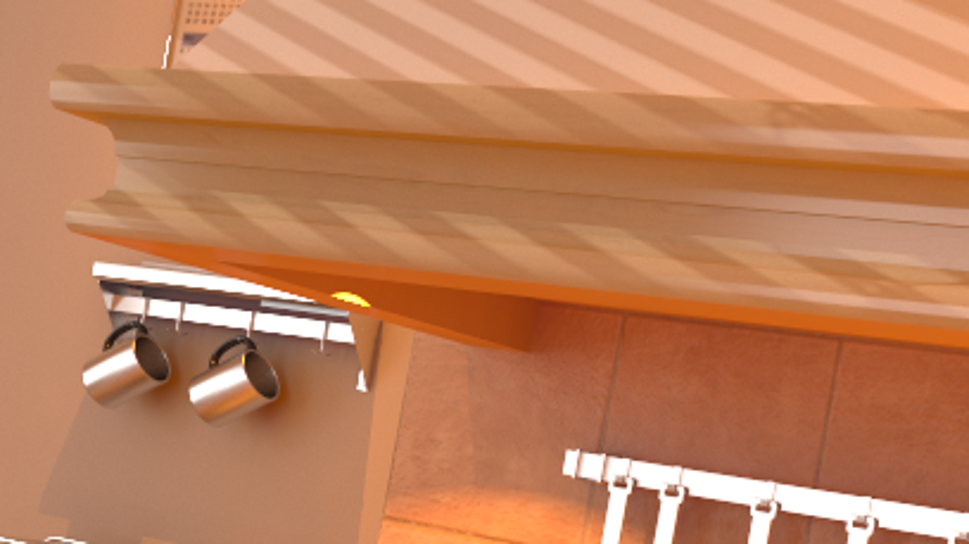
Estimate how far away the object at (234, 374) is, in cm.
244.5
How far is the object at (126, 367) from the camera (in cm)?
253.5
